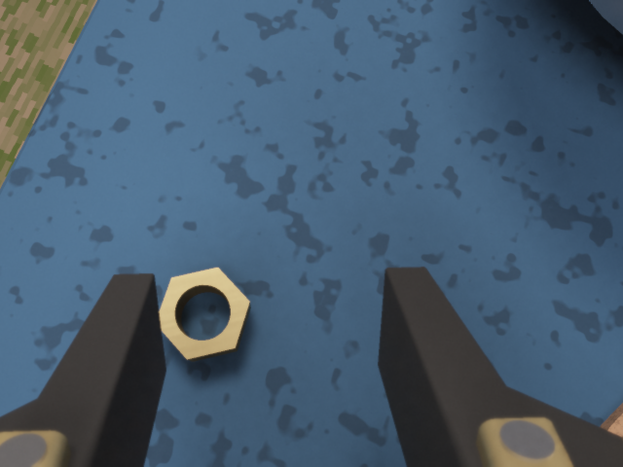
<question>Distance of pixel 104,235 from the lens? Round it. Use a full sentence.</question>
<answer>The image puts pixel 104,235 at a depth of 6 inches.</answer>
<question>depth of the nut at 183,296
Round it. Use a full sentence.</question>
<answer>The image puts the nut at 183,296 at a depth of 5 inches.</answer>
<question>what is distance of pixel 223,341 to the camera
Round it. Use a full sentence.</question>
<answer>Pixel 223,341 has a depth from the camera of 5 inches.</answer>
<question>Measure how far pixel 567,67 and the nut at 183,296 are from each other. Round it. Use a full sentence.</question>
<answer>The distance separating pixel 567,67 and the nut at 183,296 is roughly 5 inches.</answer>
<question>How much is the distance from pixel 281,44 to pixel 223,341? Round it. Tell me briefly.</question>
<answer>Straight-line distance, pixel 281,44 to pixel 223,341: 3 inches.</answer>
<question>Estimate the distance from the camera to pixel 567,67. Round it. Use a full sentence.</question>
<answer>The distance between the lens and pixel 567,67 is 7 inches.</answer>
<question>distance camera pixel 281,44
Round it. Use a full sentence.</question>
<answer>In camera coordinates, pixel 281,44 has a depth of 6 inches.</answer>
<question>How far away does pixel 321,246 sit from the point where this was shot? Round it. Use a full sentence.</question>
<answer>The camera is separated from pixel 321,246 by 6 inches.</answer>
